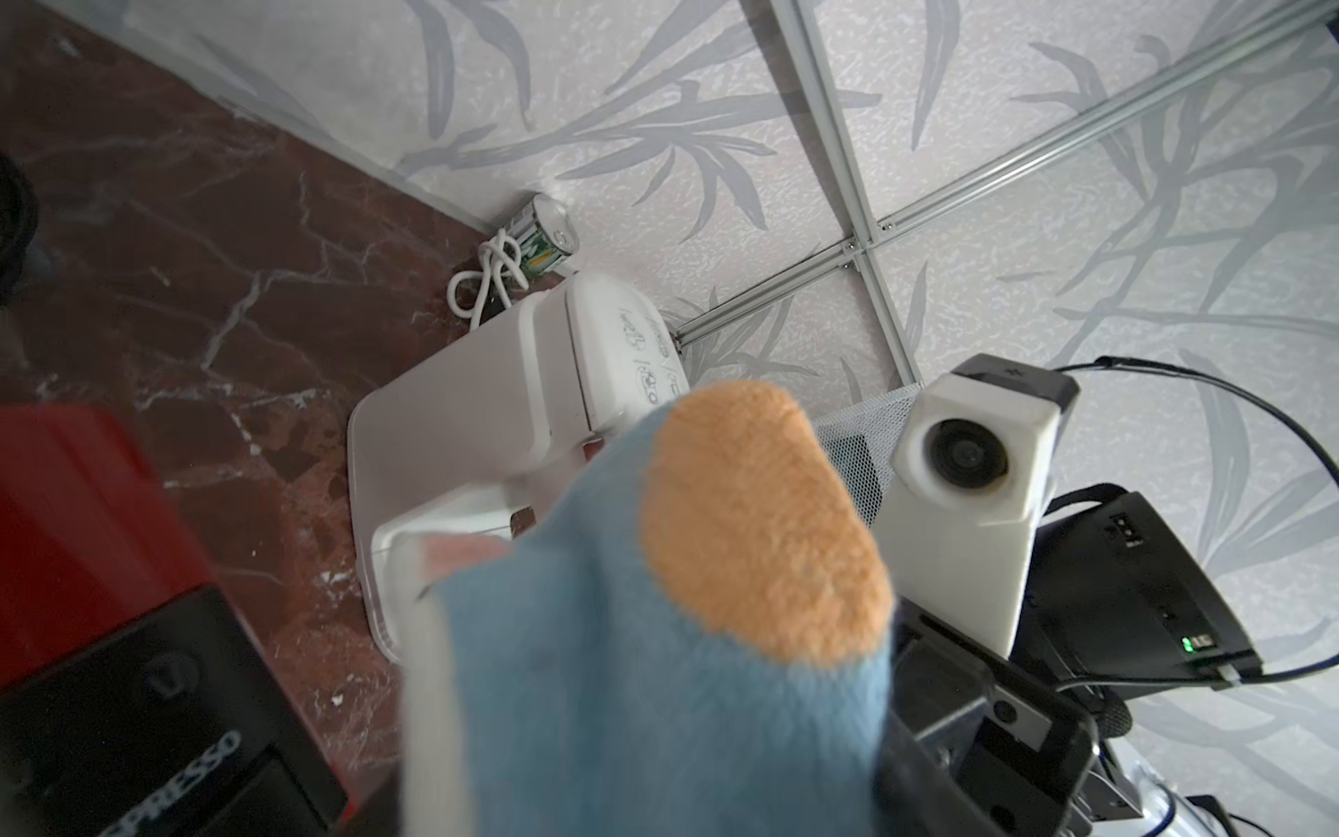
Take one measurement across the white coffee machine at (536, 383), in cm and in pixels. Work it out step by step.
Physical size ≈ 25.9 cm
Edge pixels: (356, 551), (637, 290)
Size in pixels = √((637 − 356)² + (551 − 290)²) = 384 px
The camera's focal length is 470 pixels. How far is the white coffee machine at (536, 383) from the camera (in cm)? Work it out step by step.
Depth = focal length × physical size / size in pixels = 470 × 25.9 / 384 = 31.7 cm
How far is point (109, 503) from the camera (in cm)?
12.1
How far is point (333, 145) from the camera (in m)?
0.44
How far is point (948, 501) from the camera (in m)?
0.13
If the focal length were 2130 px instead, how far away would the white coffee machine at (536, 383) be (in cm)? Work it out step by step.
Depth = focal length × physical size / size in pixels = 2130 × 25.9 / 384 = 143.7 cm
